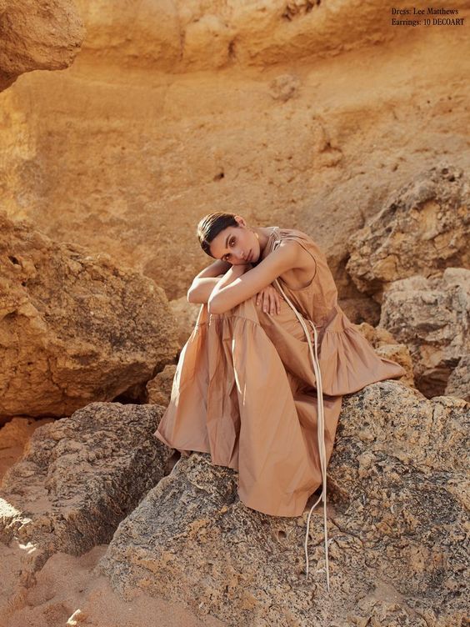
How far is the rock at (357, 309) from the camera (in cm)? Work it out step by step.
Edge pixels: (340, 307), (380, 312)
Actual span ≈ 35.9 cm
Span in pixels = √((380 − 340)² + (312 − 307)²) = 40 px
Focal length ≈ 730 px
Distance from the camera = focal length × actual span ÷ span in pixels = 730 × 35.9 ÷ 40 = 655.2 cm
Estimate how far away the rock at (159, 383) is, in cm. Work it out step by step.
Edge pixels: (167, 365), (158, 405)
Actual span ≈ 26.5 cm
Span in pixels = √((167 − 158)² + (405 − 365)²) = 41 px
Distance from the camera = focal length × actual span ÷ span in pixels = 730 × 26.5 ÷ 41 = 471.8 cm
